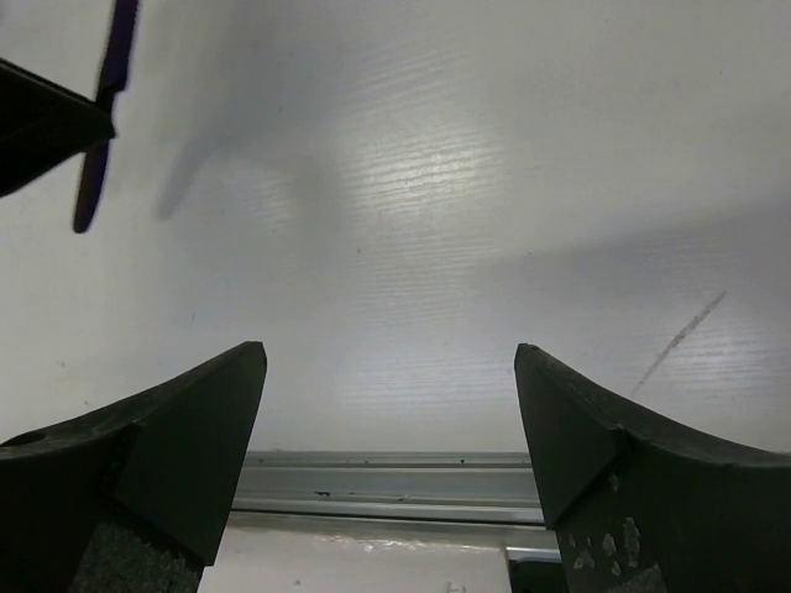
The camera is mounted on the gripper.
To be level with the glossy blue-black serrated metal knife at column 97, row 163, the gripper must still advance 15.7cm.
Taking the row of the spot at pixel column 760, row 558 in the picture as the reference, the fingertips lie above it.
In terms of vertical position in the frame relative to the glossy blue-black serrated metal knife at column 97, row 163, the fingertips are further down.
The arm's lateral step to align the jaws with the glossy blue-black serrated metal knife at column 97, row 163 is 17.7cm left.
